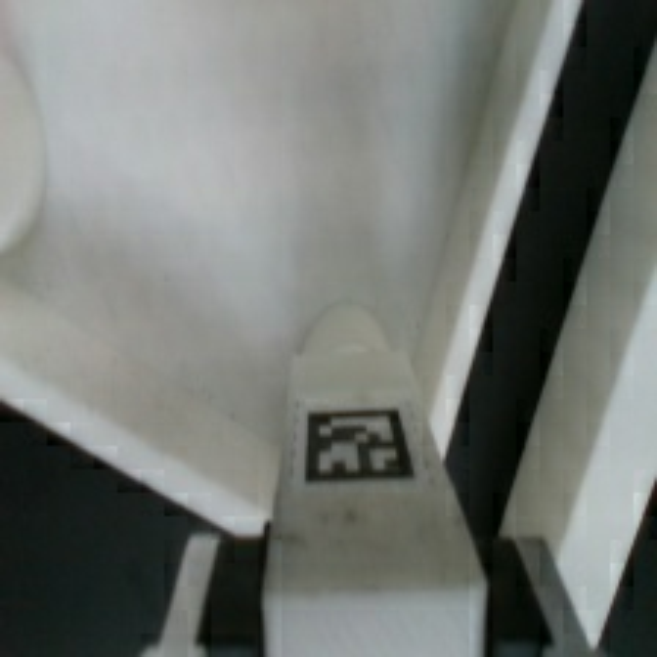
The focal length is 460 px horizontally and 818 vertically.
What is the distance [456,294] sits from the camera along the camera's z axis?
126mm

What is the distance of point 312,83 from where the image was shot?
13.7 centimetres

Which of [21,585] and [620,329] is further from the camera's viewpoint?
[21,585]

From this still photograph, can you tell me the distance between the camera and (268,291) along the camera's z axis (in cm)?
14.6

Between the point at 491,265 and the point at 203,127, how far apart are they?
8.5cm

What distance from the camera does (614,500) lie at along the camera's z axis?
13.5cm

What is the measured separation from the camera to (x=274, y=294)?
0.15 m

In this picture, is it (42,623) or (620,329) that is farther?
(42,623)

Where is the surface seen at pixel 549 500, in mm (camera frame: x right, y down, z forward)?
(67, 31, 144)

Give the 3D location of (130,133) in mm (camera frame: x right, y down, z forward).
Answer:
(-60, -31, 137)

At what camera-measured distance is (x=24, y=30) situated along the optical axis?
0.432ft

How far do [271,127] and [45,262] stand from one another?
0.239ft

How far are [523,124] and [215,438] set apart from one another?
0.323ft

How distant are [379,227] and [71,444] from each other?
0.11 m

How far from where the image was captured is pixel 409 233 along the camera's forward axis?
0.14 metres

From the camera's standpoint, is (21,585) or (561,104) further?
(21,585)

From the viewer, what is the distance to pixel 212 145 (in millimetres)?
138

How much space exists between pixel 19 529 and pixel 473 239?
158mm

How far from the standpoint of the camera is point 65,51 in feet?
0.44

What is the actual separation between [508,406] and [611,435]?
3.3 cm

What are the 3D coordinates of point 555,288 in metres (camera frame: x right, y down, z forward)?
(0.073, -0.006, 0.152)
